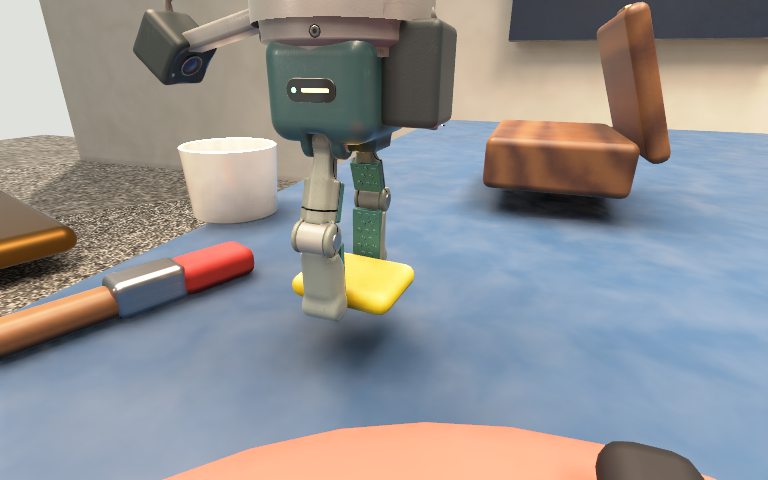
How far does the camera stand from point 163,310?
0.785 ft

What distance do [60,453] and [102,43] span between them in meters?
5.284

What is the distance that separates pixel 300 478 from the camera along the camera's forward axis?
0.062 meters

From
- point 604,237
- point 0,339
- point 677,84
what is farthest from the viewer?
point 677,84

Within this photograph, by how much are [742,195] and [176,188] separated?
3990 millimetres

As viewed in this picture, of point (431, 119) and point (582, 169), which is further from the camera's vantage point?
point (582, 169)

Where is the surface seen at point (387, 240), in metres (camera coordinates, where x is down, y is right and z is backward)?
(0.000, 0.003, -0.344)

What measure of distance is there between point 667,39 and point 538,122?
2.911 m

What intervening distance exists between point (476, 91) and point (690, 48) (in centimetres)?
138.8

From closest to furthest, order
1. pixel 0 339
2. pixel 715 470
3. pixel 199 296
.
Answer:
pixel 715 470, pixel 0 339, pixel 199 296

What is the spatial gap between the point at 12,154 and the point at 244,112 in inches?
137.20

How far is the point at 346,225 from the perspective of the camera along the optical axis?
1.235 ft

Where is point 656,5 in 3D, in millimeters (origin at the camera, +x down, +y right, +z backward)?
(-1436, 1669, -2543)

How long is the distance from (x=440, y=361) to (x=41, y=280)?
8.404 feet

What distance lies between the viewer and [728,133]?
3.373 ft

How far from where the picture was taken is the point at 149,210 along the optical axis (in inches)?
123.42

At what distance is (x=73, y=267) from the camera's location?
221.6 cm

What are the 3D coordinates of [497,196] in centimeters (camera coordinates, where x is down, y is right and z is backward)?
(-4.9, 12.9, -47.2)

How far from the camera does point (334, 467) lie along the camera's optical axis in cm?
6.3

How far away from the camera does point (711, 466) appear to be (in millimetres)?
147

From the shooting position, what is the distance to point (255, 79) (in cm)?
378.7

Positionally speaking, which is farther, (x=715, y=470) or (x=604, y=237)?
(x=604, y=237)

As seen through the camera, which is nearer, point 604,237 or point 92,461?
point 92,461
